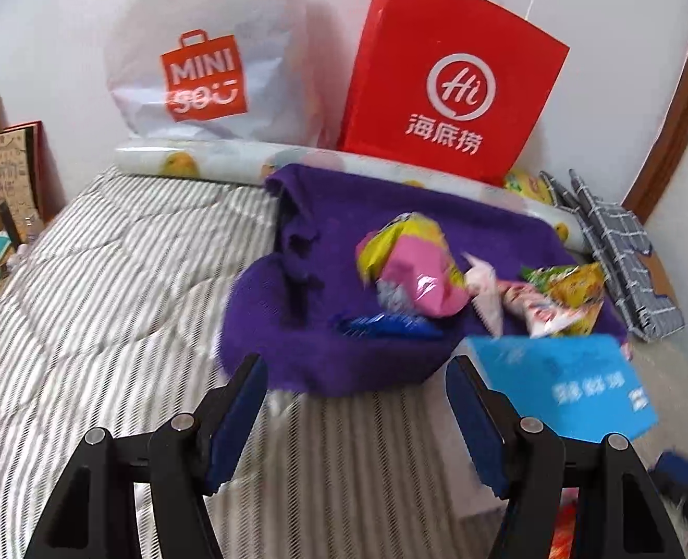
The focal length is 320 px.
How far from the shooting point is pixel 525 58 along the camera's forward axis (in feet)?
0.87

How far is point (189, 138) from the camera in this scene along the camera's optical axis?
0.29 meters

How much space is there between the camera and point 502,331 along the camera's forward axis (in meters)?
0.23

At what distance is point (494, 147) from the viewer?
1.164ft

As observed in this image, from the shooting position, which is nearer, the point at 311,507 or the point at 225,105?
the point at 311,507

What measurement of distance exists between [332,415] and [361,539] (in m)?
0.07

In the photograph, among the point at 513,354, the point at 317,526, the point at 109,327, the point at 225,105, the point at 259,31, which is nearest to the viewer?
the point at 317,526

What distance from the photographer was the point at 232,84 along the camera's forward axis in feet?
0.87

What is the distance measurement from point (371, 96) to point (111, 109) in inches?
16.63

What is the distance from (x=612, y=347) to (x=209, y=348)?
276 millimetres

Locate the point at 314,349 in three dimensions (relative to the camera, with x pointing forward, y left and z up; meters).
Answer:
(0.154, 0.014, -0.034)

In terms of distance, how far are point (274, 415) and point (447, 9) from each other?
398 mm

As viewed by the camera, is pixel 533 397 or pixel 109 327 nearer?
pixel 533 397

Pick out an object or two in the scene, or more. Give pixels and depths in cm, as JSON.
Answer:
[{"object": "white Miniso bag", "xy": [204, 52], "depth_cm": 23.4}, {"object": "dark blue bar", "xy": [384, 325], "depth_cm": 16.4}, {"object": "yellow-pink bag", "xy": [411, 265], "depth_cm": 18.4}, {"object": "red paper bag", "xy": [447, 79], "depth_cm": 30.0}, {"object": "blue box", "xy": [567, 385], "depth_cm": 13.3}, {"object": "rolled mat", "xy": [195, 164], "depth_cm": 28.6}]

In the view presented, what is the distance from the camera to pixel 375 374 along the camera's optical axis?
0.17 meters

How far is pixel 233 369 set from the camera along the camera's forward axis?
0.535 feet

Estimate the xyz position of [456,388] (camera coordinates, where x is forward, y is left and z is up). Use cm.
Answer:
(9.8, -3.7, -3.6)

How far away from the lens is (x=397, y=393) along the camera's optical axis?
0.602 ft
